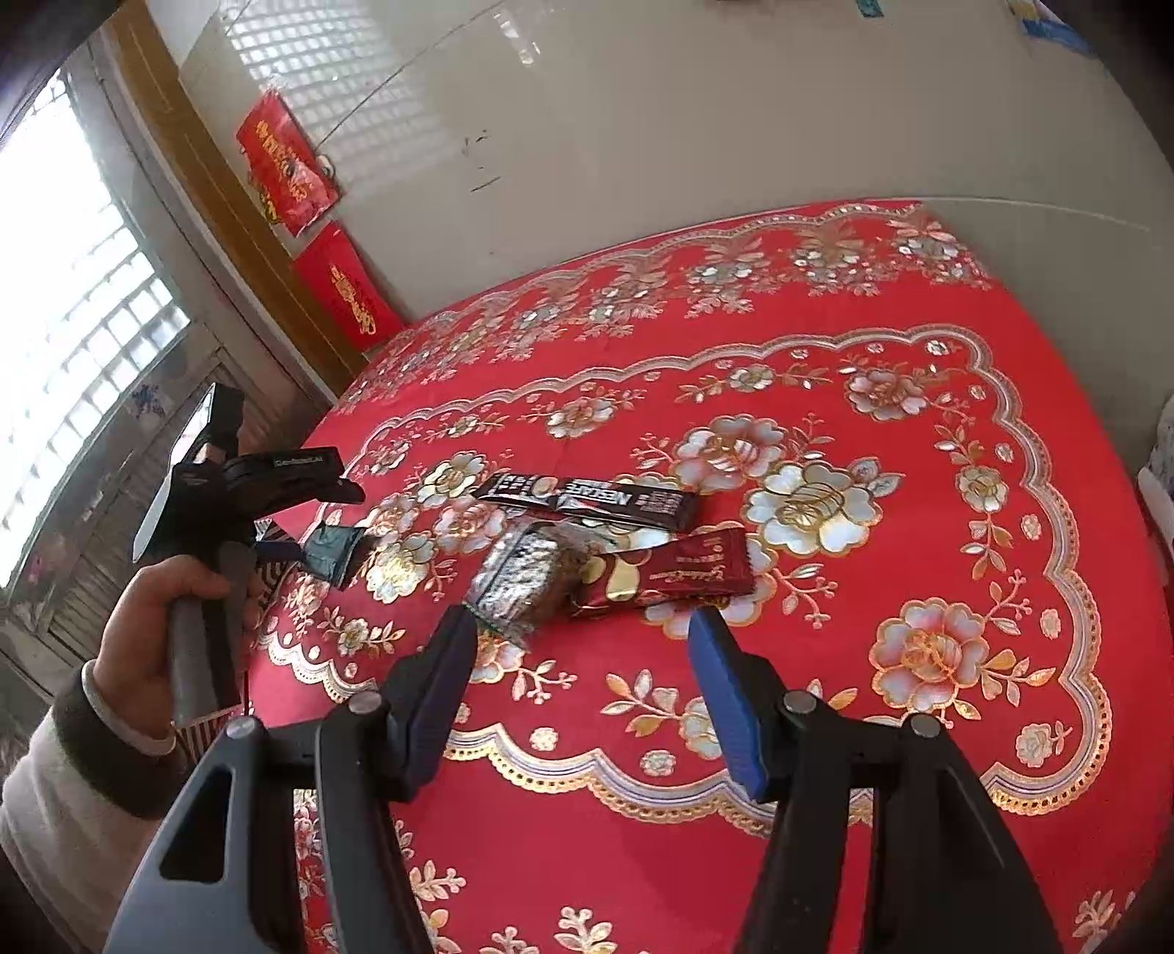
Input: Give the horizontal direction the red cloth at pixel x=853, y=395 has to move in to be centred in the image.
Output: Left.
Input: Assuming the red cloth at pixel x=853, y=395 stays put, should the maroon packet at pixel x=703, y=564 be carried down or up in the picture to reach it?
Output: Up.
